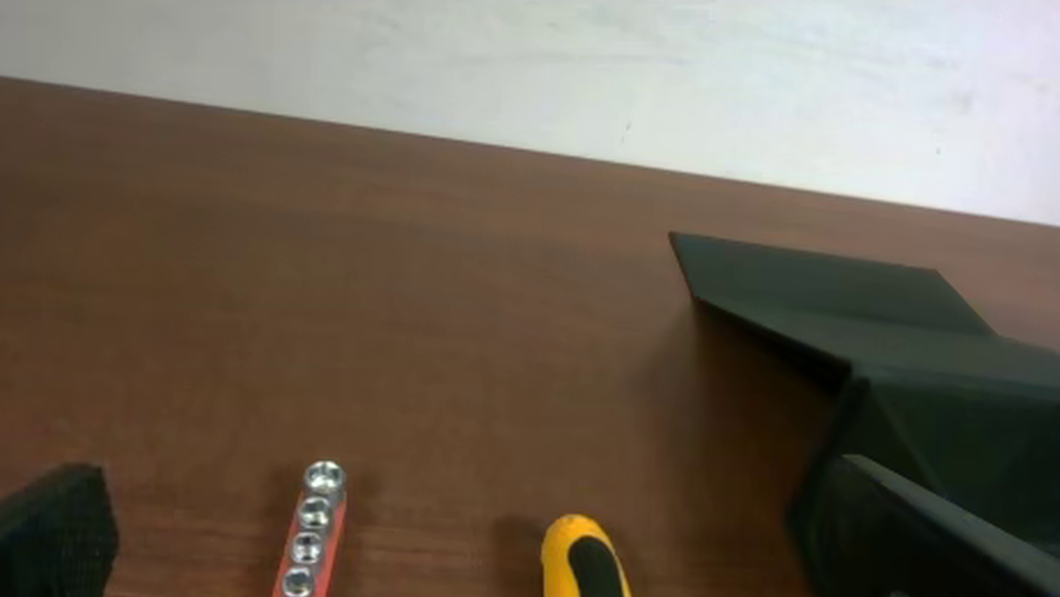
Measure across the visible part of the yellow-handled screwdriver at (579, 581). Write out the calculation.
Real span ~ 2.7 cm
Edges: (546, 583), (626, 579)
Apparent span = sqrt((626 - 546)**2 + (583 - 579)**2) = 80 px
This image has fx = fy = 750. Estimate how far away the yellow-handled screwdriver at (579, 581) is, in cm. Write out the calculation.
Distance = focal length * real span / apparent span = 750 * 2.7 / 80 = 25.3 cm
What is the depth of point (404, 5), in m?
0.579
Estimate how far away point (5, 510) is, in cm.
7.7
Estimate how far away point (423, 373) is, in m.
0.370
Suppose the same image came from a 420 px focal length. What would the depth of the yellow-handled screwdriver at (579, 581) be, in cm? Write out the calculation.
Distance = focal length * real span / apparent span = 420 * 2.7 / 80 = 14.2 cm
